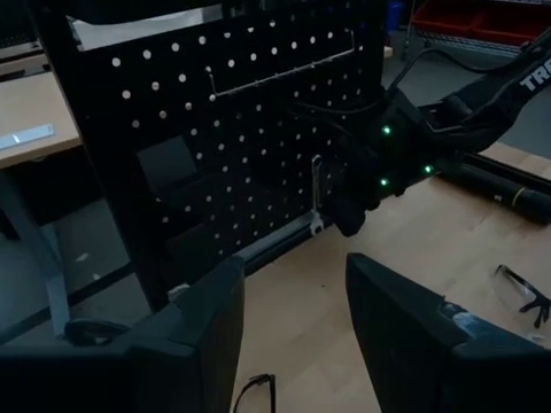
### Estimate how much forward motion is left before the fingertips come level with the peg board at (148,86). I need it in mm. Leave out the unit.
308

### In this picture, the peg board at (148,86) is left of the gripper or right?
left

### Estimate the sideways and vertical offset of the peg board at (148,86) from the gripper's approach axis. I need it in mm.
left: 129, then up: 45

